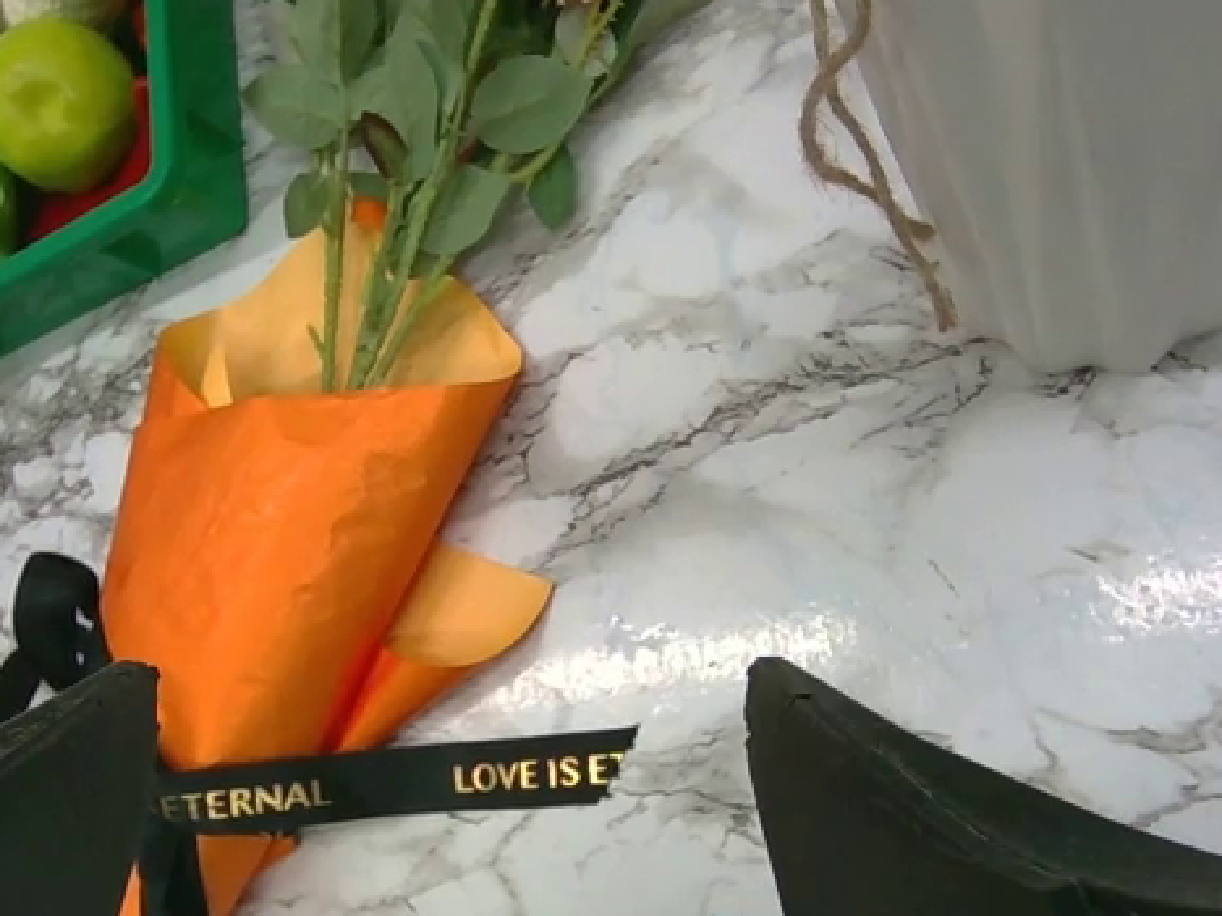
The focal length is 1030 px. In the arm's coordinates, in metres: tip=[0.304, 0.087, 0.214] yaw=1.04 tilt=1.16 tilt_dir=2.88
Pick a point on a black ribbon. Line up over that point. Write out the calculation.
Black ribbon: at (561, 770)
Going straight down, the gripper lands at: (813, 726)
Error right in the image ≈ -0.087 m
Error up in the image ≈ -0.012 m
Image right, in the arm's axes = (cos(yaw), sin(yaw)) = (cos(1.04), sin(1.04)) = (0.506, 0.862)
Image up, in the arm's axes = (-sin(yaw), cos(yaw)) = (-0.862, 0.506)
Move = error right × image right + error up × image up = -0.087 × (0.506, 0.862) + (-0.012) × (-0.862, 0.506) = (-0.034, -0.081) m
Target = tip + move = (0.304, 0.087) + (-0.034, -0.081) = (0.270, 0.006) m
Length of the move = √((-0.034)² + (-0.081)²) = 0.088 m
Lined up before the move (within 0.02 m)? 0.088 ≥ 0.02, so no
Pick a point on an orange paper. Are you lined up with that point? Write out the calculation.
Orange paper: at (299, 605)
Going straight down, the gripper lands at: (813, 726)
Error right in the image ≈ -0.167 m
Error up in the image ≈ 0.047 m
Image right, in the arm's axes = (cos(yaw), sin(yaw)) = (cos(1.04), sin(1.04)) = (0.506, 0.862)
Image up, in the arm's axes = (-sin(yaw), cos(yaw)) = (-0.862, 0.506)
Move = error right × image right + error up × image up = -0.167 × (0.506, 0.862) + 0.047 × (-0.862, 0.506) = (-0.125, -0.120) m
Target = tip + move = (0.304, 0.087) + (-0.125, -0.120) = (0.179, -0.033) m
Length of the move = √((-0.125)² + (-0.120)²) = 0.173 m
Lined up (within 0.02 m)? 0.173 ≥ 0.02, so no
